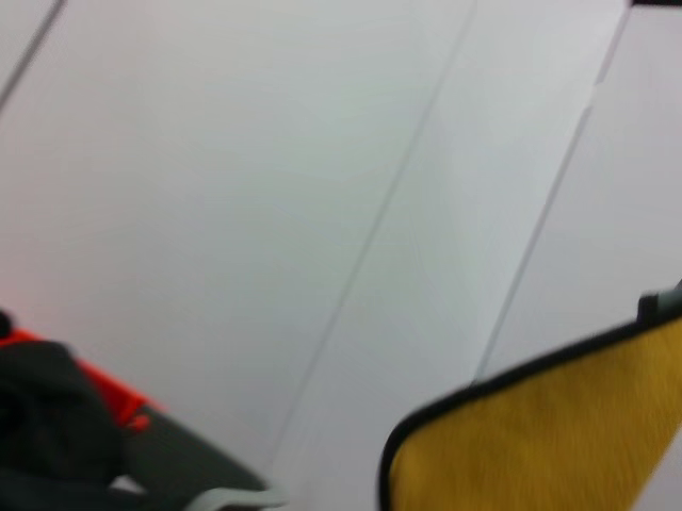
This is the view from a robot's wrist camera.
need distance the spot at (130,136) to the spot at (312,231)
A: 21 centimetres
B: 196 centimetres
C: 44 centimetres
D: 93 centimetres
A

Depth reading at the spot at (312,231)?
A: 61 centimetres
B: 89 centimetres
A

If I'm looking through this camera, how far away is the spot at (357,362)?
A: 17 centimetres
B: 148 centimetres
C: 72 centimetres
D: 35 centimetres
C

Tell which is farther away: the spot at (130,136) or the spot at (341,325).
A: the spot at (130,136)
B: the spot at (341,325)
B

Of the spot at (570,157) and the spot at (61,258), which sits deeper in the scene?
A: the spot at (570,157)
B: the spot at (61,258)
A

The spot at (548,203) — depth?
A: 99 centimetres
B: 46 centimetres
A

